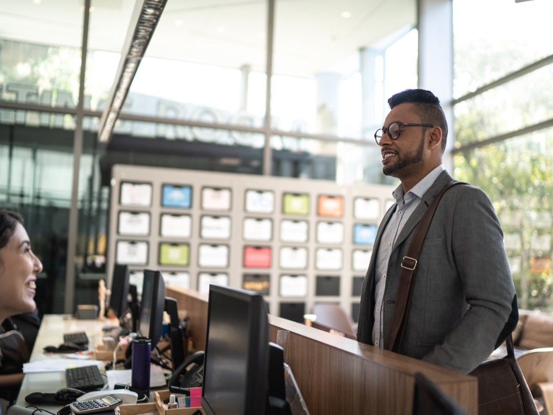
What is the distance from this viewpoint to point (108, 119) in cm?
531

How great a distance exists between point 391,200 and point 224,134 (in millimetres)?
2336

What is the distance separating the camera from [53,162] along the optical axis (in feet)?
21.7

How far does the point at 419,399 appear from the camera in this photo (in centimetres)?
115

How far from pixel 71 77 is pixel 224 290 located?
19.9 ft

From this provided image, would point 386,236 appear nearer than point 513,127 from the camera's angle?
Yes

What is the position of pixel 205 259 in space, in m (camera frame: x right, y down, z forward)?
(-0.82, 0.59, 6.47)

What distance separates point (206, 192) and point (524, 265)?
3.75 metres

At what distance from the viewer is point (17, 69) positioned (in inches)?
264

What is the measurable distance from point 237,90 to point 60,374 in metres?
5.26

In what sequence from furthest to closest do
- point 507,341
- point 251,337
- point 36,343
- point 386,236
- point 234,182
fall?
1. point 234,182
2. point 36,343
3. point 386,236
4. point 507,341
5. point 251,337

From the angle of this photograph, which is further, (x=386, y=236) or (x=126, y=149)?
(x=126, y=149)

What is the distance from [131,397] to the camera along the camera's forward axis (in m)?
2.19

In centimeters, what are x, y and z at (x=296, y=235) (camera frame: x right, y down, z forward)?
(25, 34, 678)

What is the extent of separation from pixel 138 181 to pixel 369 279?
15.6 feet

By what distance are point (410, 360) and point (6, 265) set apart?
112 centimetres

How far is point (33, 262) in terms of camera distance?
1.70 meters

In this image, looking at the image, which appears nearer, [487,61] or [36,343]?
[36,343]

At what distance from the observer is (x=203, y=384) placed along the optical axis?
1.69 m

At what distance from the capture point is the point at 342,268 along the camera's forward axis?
22.5 ft

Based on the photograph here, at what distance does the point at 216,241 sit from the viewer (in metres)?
6.51

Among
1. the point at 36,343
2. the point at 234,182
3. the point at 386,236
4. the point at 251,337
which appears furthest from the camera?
the point at 234,182

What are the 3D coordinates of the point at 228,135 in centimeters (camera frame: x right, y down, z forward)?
(-62, -94, 730)
